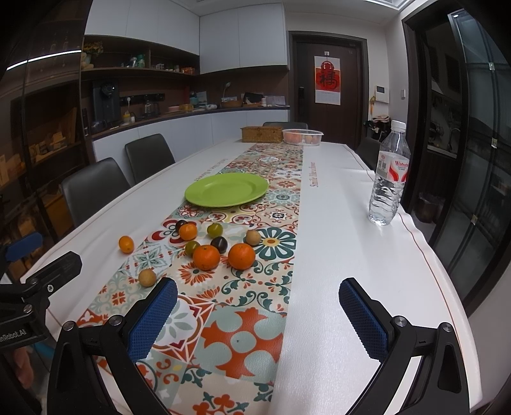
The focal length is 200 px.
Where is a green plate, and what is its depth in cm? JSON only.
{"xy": [229, 189], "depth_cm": 52.9}
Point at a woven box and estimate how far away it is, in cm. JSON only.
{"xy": [251, 134], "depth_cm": 117.6}
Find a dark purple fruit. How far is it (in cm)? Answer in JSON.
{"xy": [219, 242], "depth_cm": 31.0}
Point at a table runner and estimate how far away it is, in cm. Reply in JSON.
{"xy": [213, 356], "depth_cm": 17.0}
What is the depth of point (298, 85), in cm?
204.0
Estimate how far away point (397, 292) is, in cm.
22.3
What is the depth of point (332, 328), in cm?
19.5
